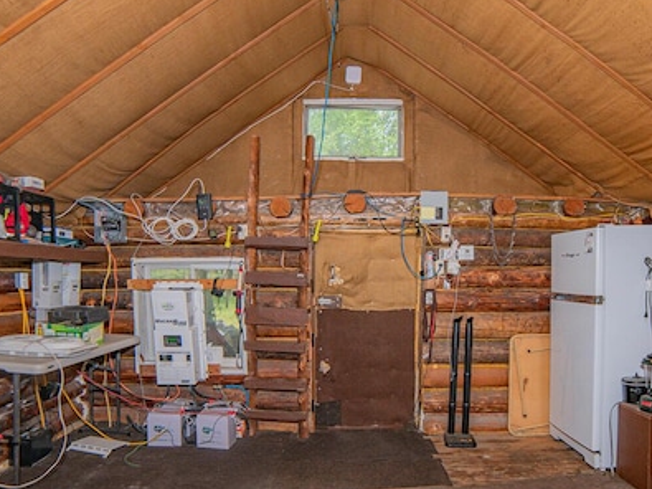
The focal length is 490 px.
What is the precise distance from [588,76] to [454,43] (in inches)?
42.7

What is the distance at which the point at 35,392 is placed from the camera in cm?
441

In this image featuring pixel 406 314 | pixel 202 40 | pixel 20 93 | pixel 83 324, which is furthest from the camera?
pixel 406 314

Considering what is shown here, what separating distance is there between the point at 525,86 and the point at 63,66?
3216 mm

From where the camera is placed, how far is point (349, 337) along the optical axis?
495 centimetres

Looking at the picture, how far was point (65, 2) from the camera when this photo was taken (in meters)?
2.49

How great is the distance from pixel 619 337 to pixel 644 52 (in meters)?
2.25

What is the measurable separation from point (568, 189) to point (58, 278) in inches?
205

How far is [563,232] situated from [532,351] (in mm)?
1227

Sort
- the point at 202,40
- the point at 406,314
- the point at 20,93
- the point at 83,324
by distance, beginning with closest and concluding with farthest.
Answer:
the point at 20,93 → the point at 202,40 → the point at 83,324 → the point at 406,314

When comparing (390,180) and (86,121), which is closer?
(86,121)

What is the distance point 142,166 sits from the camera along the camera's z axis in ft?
15.5

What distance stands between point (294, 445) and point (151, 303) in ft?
6.47

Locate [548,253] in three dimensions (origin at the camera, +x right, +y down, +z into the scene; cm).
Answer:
(229, 9, 494)

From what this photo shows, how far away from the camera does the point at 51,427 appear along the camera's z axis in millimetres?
4581

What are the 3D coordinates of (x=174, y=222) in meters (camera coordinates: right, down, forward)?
(-1.53, -0.23, 4.95)

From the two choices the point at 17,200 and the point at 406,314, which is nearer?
the point at 17,200

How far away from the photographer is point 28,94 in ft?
9.73

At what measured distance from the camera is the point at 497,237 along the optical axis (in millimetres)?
4911

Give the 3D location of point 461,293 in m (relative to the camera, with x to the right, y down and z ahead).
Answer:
(1.37, 0.49, 4.89)

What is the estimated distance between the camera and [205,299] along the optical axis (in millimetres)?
5053

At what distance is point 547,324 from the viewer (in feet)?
16.2

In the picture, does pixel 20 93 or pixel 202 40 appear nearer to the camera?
pixel 20 93
